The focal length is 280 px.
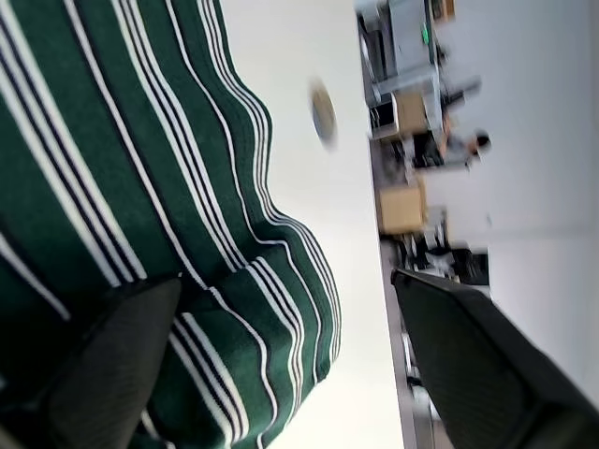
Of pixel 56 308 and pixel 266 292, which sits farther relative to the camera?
pixel 266 292

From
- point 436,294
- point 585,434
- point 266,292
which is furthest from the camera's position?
point 266,292

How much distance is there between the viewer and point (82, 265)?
8.3 centimetres

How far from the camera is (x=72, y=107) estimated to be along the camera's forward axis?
0.082m

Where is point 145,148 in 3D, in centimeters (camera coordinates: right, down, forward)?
(-5.3, -3.4, 10.0)

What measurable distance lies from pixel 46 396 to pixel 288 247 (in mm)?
102

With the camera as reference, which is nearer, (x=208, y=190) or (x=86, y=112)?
(x=86, y=112)

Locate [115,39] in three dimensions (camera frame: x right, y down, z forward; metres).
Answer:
(-0.060, -0.068, 0.093)

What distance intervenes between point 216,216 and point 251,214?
2.1 cm

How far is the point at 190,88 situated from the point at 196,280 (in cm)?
8.0

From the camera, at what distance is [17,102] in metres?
0.071

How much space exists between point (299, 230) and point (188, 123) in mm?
71

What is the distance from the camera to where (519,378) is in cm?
5.0

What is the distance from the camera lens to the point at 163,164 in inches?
4.14

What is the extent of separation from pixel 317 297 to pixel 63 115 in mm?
120

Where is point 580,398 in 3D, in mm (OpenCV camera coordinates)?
(47, 25, 46)

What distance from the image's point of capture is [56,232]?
0.078 meters

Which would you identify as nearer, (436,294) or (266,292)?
(436,294)

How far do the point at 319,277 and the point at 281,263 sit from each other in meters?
0.030

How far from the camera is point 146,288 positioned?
0.251 ft

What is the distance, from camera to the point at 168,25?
0.372 ft

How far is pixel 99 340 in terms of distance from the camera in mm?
59

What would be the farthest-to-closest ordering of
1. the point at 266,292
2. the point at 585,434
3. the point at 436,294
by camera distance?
the point at 266,292 → the point at 436,294 → the point at 585,434
